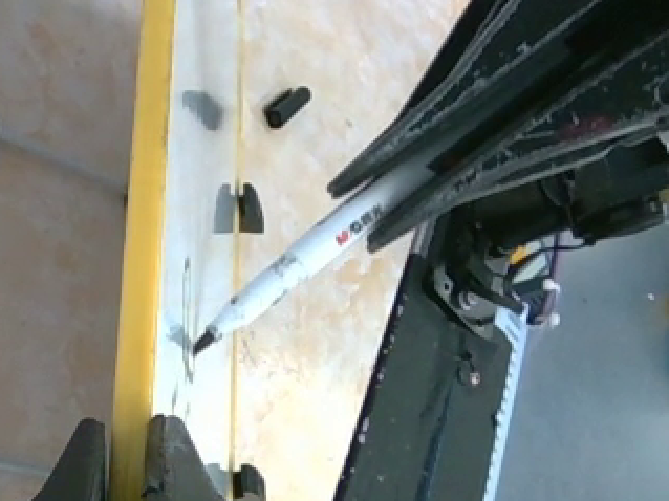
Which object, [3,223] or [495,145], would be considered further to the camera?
[3,223]

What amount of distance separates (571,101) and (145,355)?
126mm

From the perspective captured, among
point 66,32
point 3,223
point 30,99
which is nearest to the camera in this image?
point 3,223

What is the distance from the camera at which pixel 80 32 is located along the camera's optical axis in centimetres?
45.6

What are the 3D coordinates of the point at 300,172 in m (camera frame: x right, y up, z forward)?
(-0.023, 0.047, 0.569)

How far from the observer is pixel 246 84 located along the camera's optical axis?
1.807 ft

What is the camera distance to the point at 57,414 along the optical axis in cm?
38.1

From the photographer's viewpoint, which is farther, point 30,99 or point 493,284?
point 493,284

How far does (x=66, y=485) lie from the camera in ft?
0.329

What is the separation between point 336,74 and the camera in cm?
62.9

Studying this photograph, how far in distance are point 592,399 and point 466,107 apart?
0.588 metres

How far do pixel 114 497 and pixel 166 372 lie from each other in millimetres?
63

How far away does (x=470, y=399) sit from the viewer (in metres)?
0.635

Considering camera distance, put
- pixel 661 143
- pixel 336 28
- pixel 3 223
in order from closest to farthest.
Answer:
pixel 3 223
pixel 661 143
pixel 336 28

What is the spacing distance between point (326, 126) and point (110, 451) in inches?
19.33

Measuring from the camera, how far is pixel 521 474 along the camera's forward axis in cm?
66.1

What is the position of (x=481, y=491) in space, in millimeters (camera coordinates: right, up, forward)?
(92, -158, 615)

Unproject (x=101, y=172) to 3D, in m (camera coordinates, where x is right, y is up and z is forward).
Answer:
(-0.114, 0.039, 0.437)

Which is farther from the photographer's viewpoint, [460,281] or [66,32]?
[460,281]

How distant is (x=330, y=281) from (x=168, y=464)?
1.472ft

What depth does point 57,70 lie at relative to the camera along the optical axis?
17.18 inches

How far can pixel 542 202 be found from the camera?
0.649m

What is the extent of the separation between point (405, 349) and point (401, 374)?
0.059 ft
